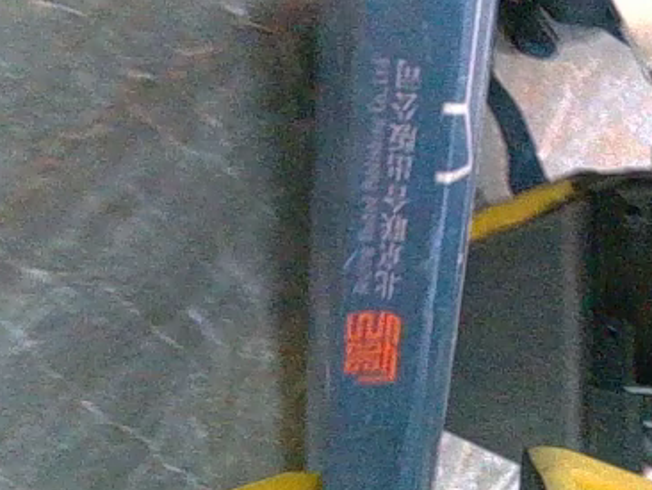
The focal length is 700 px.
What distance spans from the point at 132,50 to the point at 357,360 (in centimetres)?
8.8

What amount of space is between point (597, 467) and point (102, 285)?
0.09 meters

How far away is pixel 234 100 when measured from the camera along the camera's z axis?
0.478 feet

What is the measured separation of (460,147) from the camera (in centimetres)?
5.6

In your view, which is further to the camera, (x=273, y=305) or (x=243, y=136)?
(x=273, y=305)

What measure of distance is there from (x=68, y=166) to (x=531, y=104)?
0.536 ft

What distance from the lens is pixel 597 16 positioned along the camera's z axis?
0.18 meters

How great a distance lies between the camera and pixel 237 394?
0.17m

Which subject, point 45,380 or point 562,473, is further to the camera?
point 45,380

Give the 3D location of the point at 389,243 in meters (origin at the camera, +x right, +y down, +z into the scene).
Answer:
(0.005, 0.000, 0.058)

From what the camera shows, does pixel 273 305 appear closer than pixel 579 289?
No

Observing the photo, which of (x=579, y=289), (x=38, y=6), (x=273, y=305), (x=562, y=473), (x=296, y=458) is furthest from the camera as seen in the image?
(x=296, y=458)

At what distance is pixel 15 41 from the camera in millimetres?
113

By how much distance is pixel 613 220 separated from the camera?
0.440 feet

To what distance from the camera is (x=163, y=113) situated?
135 millimetres

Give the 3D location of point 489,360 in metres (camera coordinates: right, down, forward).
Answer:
(0.035, 0.025, 0.148)

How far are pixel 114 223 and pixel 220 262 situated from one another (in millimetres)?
27

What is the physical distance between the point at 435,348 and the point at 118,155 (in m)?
0.09

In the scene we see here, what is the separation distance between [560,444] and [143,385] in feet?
0.28

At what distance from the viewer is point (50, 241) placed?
0.415ft

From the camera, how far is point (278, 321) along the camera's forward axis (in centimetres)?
17.3

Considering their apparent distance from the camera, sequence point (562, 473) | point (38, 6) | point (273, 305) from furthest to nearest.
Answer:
1. point (273, 305)
2. point (38, 6)
3. point (562, 473)

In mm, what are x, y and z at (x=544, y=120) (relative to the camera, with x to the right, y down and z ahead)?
(79, -45, 245)
